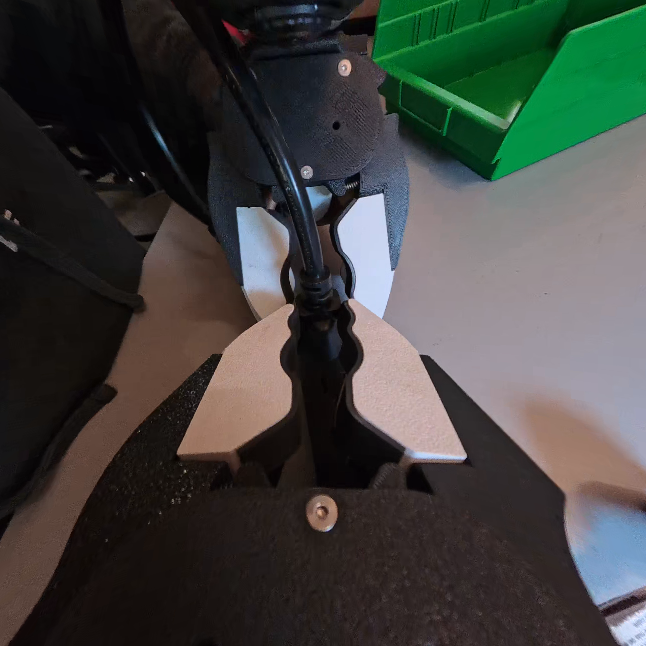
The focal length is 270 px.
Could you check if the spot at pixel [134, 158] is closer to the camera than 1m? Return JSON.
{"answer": true}

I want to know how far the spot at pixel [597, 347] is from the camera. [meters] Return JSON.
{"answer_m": 0.168}

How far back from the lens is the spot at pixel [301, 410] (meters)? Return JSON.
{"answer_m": 0.158}

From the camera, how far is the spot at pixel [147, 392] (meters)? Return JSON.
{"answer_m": 0.192}

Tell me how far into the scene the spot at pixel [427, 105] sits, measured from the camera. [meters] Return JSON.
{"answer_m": 0.262}

